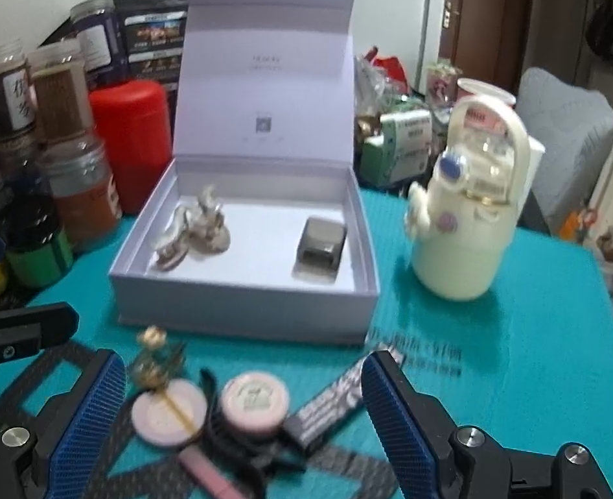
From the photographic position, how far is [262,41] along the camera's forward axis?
18.17 inches

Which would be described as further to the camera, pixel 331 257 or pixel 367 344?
pixel 331 257

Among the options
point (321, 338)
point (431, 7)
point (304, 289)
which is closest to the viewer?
point (304, 289)

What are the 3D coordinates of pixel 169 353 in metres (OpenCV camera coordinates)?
(-0.101, 0.079, 0.279)

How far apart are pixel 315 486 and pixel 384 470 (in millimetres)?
51

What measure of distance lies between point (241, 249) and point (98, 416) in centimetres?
33.6

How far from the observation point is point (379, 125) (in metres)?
0.628

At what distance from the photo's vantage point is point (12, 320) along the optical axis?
0.371ft

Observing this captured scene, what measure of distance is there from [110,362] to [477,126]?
35.0cm

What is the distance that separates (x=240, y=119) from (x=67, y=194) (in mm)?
225

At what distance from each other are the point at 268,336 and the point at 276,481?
127 millimetres

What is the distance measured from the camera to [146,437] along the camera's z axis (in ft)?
0.770

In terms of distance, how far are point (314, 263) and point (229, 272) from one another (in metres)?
0.086

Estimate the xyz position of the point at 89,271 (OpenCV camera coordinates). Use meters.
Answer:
(-0.225, 0.024, 0.371)

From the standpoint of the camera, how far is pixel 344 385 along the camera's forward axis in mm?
281

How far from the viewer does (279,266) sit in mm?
404

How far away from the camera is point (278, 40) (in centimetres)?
46.3

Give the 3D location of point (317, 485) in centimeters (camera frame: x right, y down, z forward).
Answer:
(1.3, 15.7, 23.3)

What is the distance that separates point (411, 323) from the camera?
14.29 inches

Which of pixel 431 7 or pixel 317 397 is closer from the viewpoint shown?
pixel 317 397

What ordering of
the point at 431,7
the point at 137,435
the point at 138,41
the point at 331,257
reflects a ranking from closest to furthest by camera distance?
the point at 137,435 → the point at 331,257 → the point at 138,41 → the point at 431,7

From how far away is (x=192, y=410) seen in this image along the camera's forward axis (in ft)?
0.841

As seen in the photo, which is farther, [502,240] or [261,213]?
[261,213]
